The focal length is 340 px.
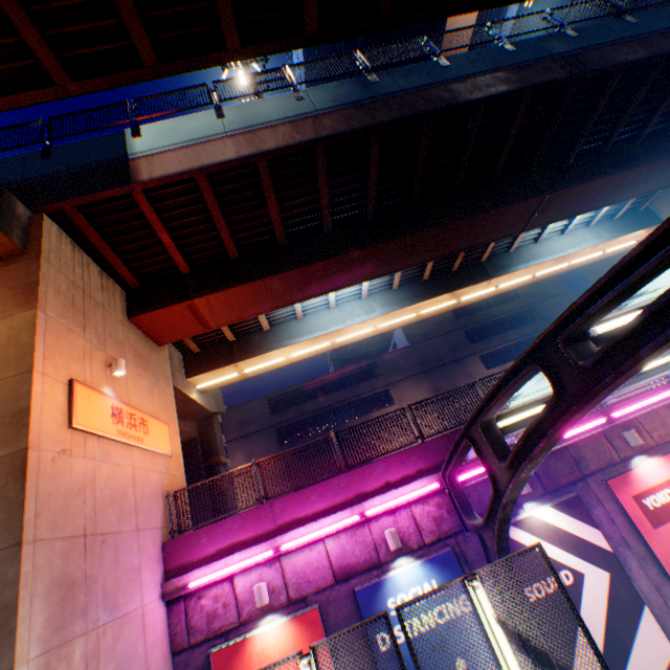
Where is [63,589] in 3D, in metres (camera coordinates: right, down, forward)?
(-4.50, 4.22, 5.55)

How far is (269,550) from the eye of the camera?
8.45 meters

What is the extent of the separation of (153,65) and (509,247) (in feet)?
58.3

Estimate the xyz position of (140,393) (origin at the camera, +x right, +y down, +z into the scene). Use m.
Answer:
(-5.95, 1.78, 10.27)

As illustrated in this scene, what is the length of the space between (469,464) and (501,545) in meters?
2.03

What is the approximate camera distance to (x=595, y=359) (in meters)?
3.03

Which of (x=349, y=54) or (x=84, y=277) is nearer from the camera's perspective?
(x=84, y=277)

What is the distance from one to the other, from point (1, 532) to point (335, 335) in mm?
13507

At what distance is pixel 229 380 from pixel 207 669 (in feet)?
37.8

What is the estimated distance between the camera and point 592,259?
20406 millimetres

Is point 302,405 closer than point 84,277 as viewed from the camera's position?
No

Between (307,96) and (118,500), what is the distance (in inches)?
485

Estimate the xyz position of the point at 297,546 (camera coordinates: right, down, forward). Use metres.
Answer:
(-0.96, 5.45, 8.61)

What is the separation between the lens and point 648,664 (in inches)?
289

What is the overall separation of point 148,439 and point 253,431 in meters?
21.7

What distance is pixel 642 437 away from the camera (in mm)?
9594

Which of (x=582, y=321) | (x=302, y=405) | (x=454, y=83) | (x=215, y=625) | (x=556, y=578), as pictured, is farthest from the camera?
(x=302, y=405)

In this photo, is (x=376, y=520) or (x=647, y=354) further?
(x=376, y=520)

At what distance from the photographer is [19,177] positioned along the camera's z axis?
9.15 metres

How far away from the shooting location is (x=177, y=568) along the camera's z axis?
851 cm

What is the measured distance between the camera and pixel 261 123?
998 centimetres

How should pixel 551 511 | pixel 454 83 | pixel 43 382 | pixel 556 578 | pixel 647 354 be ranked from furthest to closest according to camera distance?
pixel 454 83 → pixel 551 511 → pixel 43 382 → pixel 556 578 → pixel 647 354

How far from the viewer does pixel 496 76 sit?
10.8m
